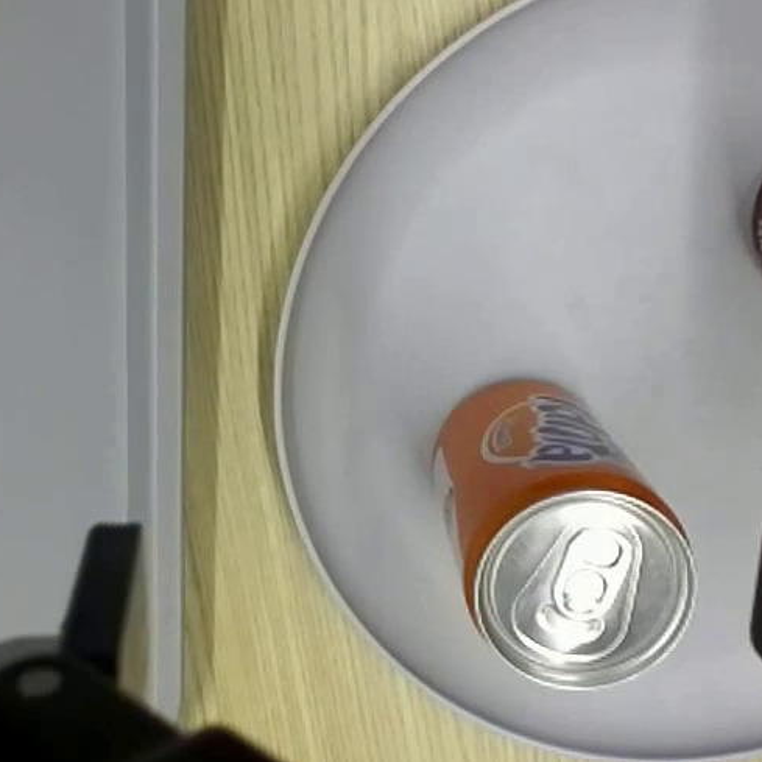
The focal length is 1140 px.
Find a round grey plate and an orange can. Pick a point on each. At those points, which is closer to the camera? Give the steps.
Round grey plate: at (529, 231), depth ≈ 36.0 cm
Orange can: at (571, 543), depth ≈ 27.8 cm
Compare the depths: 27.8 < 36.0
Closer to the camera: orange can
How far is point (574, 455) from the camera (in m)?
0.299
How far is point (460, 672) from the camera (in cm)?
39.7
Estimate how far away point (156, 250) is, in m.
0.351
